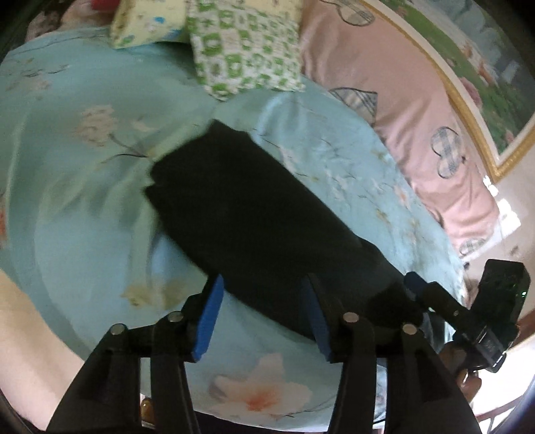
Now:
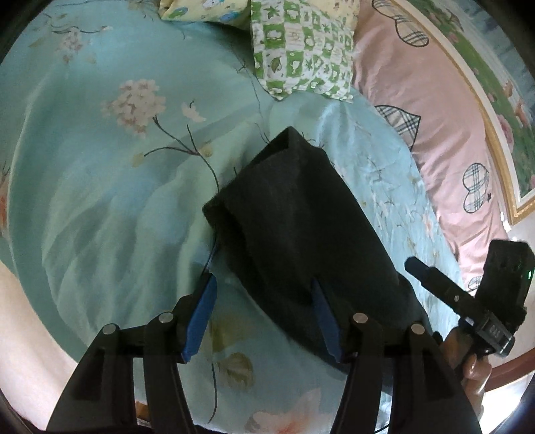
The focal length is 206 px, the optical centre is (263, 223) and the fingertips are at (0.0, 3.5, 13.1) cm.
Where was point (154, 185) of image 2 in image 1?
[111, 183]
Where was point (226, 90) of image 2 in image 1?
[171, 101]
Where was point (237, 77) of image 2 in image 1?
[183, 88]
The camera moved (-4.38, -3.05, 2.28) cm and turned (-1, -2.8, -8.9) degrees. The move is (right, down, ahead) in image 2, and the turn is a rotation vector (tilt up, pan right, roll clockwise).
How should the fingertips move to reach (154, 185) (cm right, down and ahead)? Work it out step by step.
In image 1: (111, 183)
Lens distortion: too large to triangulate
Estimated depth ≈ 12.3 cm
Right of the camera ≈ -7.3 cm
Down from the camera ≈ -2.6 cm
Offset = (right, down, depth) - fingertips = (-7.3, -2.6, 12.3) - (0.0, 3.5, 13.1) = (-7.3, -6.1, -0.8) cm
Between the fingers? no
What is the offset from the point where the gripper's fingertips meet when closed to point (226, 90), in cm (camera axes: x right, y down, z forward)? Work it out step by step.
In image 1: (171, 101)
Lens distortion: too large to triangulate
Estimated depth ≈ 20.5 cm
Right of the camera ≈ -4.4 cm
Down from the camera ≈ -15.9 cm
Offset = (right, down, depth) - fingertips = (-4.4, -15.9, 20.5) - (0.0, 3.5, 13.1) = (-4.4, -19.4, 7.4) cm
Between the fingers? no
